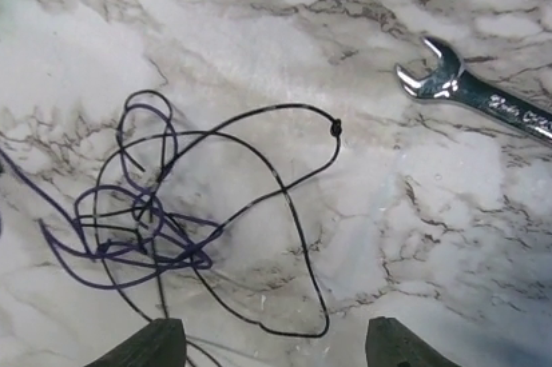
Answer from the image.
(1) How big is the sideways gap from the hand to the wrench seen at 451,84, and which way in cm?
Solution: Right by 6.9 cm.
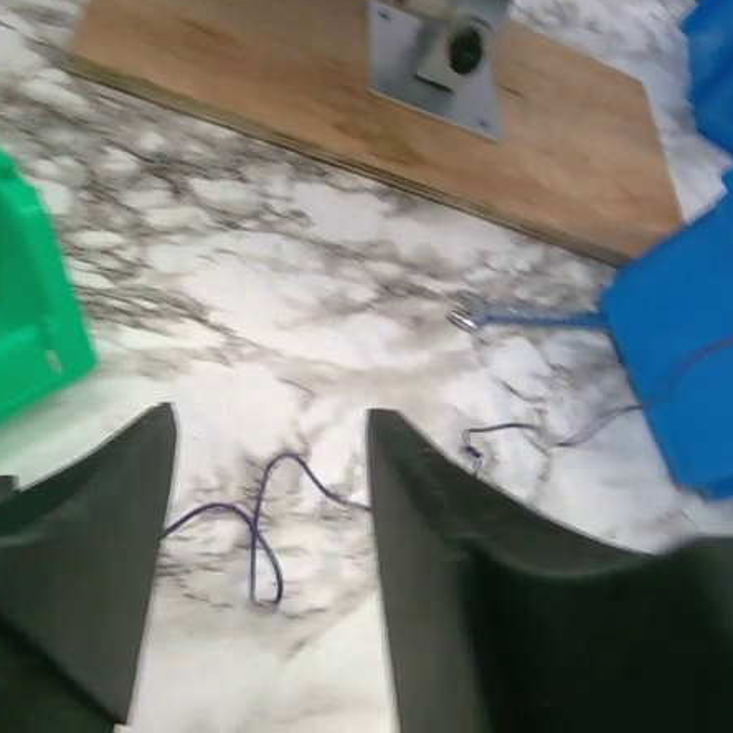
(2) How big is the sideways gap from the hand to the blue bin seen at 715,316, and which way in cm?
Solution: Right by 22.6 cm.
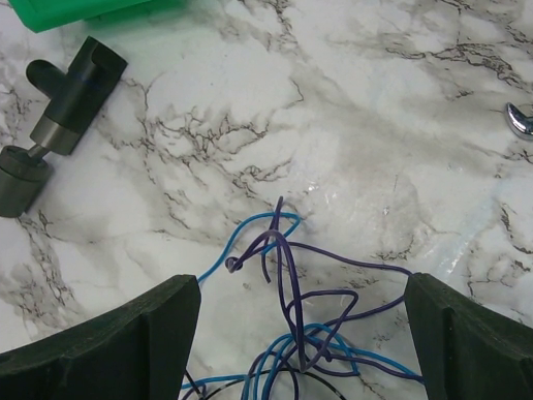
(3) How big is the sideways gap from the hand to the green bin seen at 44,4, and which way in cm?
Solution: Left by 16.7 cm.
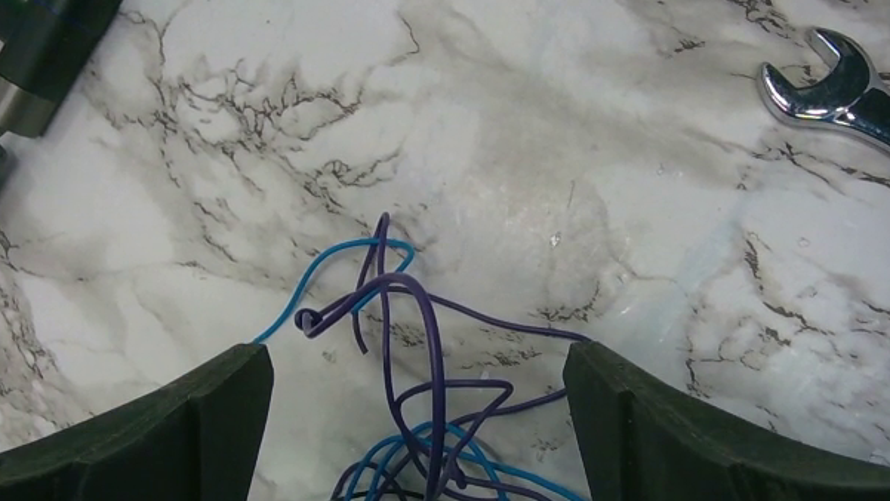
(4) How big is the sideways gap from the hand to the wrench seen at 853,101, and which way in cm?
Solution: Right by 11.3 cm.
